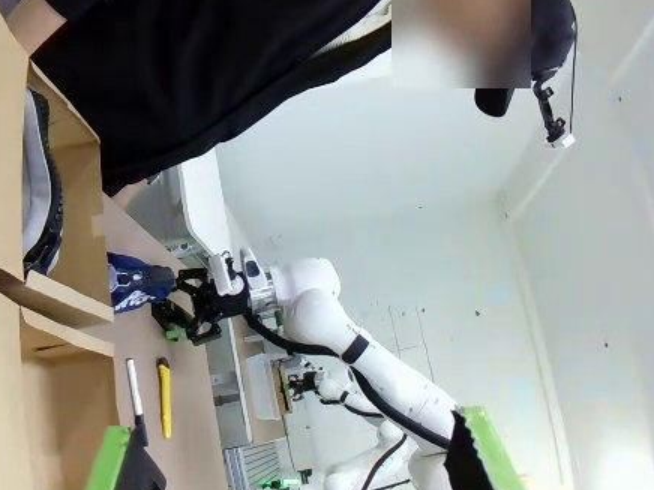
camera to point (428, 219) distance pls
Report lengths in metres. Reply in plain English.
Close to 4.08 m.
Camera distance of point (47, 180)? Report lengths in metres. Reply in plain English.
0.45 m, roughly.
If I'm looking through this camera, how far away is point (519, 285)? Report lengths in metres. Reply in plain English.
Somewhere near 3.84 m.
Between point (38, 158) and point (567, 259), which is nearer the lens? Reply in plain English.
It's point (38, 158).
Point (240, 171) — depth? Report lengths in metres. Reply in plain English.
Looks like 3.40 m.
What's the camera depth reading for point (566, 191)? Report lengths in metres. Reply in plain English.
I'd estimate 3.14 m.
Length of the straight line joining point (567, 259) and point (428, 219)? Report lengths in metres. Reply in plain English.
Estimated: 1.19 m.
